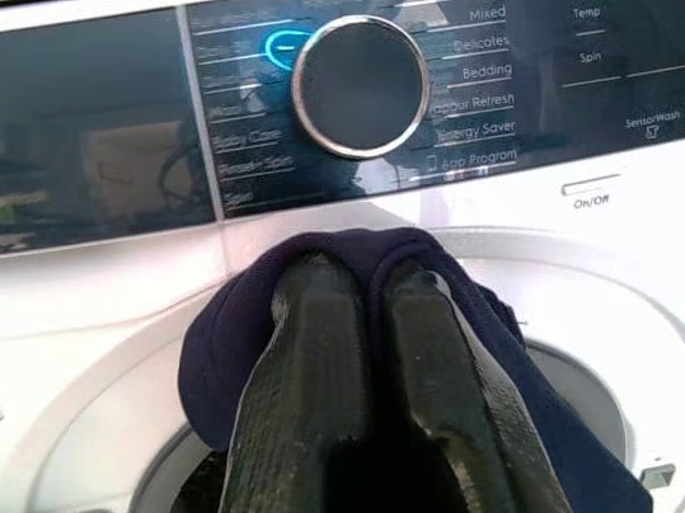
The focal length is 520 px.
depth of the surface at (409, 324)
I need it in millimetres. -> 70
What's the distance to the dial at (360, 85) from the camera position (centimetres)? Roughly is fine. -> 20
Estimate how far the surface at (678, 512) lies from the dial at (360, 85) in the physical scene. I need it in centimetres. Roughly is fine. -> 43
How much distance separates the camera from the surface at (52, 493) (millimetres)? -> 285
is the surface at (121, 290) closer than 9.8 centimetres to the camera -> Nope
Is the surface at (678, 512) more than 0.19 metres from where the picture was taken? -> Yep
